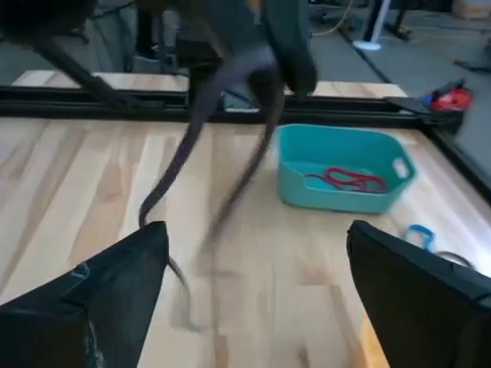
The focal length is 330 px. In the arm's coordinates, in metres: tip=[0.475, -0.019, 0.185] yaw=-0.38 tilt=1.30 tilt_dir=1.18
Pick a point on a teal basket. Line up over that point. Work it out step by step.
Teal basket: pixel (318, 147)
Where the gripper would land: (263, 237)
Offset right in the image ≈ 0.113 m
Offset up in the image ≈ 0.308 m
Image right, in the arm's axes = (cos(yaw), sin(yaw)) = (cos(-0.38), sin(-0.38)) = (0.929, -0.371)
Image up, in the arm's axes = (-sin(yaw), cos(yaw)) = (0.371, 0.929)
Move = offset right · image right + offset up · image up = 0.113 · (0.929, -0.371) + 0.308 · (0.371, 0.929) = (0.219, 0.244) m
Goal = tip + move = (0.475, -0.019) + (0.219, 0.244) = (0.694, 0.225) m
Distance to move = √(0.219² + 0.244²) = 0.328 m
Lined up to begin with (within 0.02 m)? 0.328 ≥ 0.02, so no
